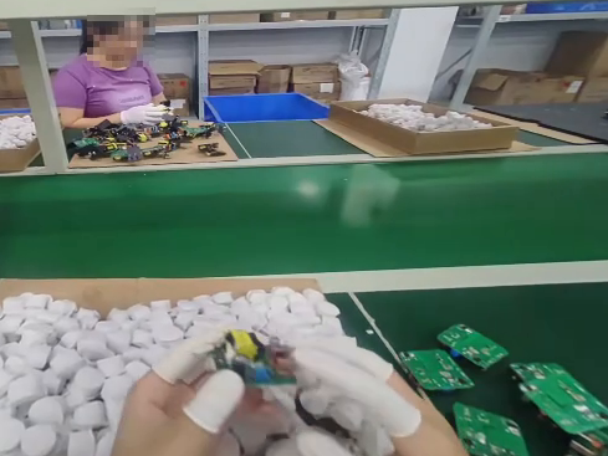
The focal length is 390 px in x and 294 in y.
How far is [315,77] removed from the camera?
11.216 feet

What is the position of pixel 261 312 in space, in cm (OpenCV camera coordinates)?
(-4.6, 10.7, 42.0)

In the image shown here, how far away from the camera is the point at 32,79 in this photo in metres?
0.54

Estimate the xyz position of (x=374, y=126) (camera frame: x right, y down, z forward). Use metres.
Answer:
(0.172, -0.343, 1.045)

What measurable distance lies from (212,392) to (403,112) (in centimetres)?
122.7

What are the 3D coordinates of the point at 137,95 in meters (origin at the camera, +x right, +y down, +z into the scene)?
(-0.546, -0.603, 1.178)

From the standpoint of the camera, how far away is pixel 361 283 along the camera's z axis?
1.701 ft

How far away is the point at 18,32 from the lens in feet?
1.58

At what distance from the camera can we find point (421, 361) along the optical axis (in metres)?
0.44

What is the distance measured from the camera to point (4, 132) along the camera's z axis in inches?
31.90

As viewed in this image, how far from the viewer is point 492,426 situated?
0.40m

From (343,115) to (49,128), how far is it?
2.649ft

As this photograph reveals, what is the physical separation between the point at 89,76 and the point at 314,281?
3.630 ft

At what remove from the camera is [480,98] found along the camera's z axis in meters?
4.01

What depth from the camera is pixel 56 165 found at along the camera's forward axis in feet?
2.27
